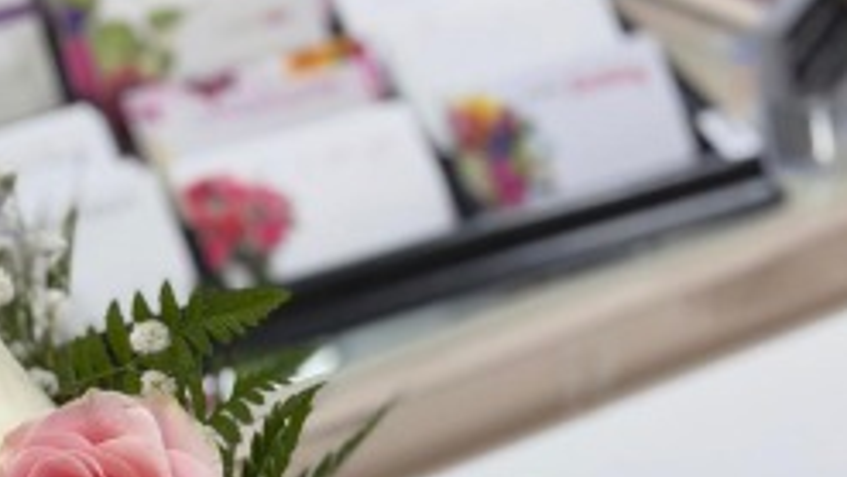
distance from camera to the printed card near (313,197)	49.1 inches
